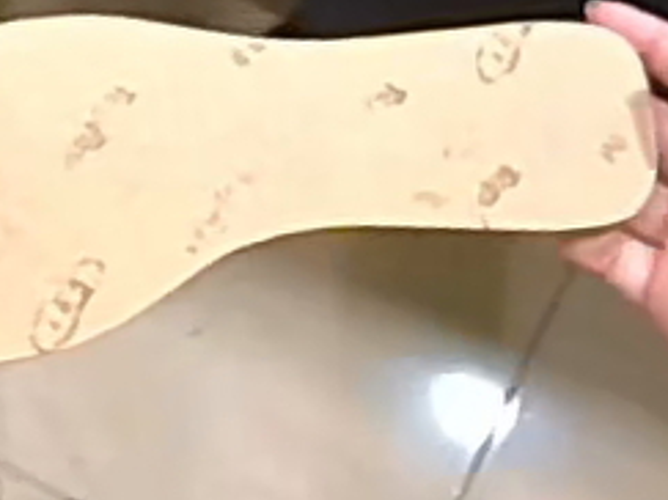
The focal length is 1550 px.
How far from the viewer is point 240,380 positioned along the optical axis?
1282 millimetres

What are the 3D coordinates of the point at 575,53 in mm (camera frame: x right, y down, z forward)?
(67, -55, 439)

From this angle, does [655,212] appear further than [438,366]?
No

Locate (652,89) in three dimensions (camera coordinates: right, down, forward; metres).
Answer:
(0.089, -0.045, 0.442)

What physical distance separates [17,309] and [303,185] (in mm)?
83

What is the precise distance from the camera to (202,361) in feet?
4.213

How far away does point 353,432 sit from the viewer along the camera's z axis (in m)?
1.278

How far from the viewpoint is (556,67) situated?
1.434 ft

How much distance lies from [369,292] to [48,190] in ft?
2.941

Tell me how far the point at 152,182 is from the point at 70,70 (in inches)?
1.46

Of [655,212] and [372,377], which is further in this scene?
[372,377]

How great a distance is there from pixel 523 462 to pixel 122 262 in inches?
35.68

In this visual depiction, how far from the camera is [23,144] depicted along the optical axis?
402mm

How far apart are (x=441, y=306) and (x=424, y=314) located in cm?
1.5

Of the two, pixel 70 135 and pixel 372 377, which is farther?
pixel 372 377

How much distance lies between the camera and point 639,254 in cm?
44.1

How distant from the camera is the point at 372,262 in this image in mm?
1293

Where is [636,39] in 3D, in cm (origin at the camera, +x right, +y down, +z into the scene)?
(8.6, -6.0, 44.7)

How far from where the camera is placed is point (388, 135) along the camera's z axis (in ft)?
1.395

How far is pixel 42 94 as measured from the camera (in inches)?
15.95

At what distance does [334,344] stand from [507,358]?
14.5 centimetres
